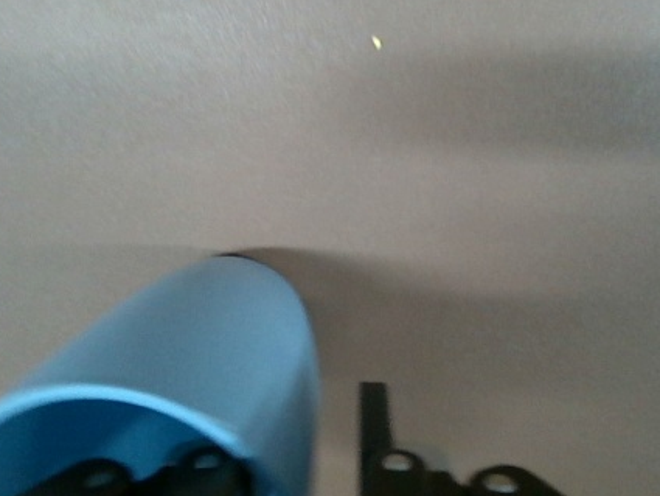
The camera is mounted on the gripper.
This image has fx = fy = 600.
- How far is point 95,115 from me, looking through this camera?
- Point 95,115 sits about 0.210 m away.
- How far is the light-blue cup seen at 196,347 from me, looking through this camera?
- The light-blue cup seen at 196,347 sits about 0.137 m away.
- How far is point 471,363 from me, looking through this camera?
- Point 471,363 sits about 0.222 m away.
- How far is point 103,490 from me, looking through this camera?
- Point 103,490 sits about 0.114 m away.
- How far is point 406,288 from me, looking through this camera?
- Point 406,288 sits about 0.216 m away.
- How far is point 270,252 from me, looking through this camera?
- Point 270,252 sits about 0.218 m away.
